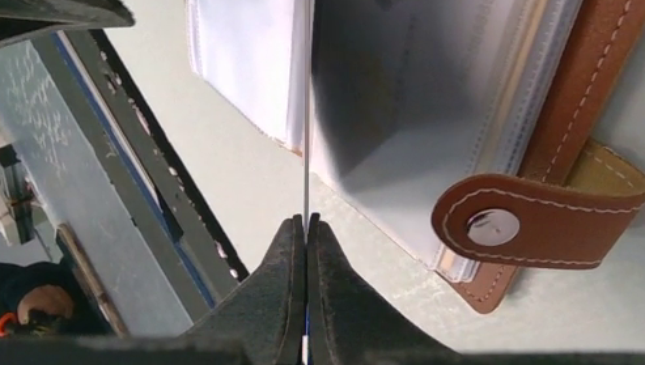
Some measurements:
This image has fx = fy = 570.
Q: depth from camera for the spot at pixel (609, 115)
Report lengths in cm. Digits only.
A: 11.2
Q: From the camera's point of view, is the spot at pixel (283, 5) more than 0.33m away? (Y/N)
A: N
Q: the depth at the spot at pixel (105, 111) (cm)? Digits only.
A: 36.4
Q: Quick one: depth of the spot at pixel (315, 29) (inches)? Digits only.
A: 6.0
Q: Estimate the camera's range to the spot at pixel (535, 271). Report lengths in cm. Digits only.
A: 14.5
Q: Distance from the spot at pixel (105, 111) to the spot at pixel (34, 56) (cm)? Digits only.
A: 12.9
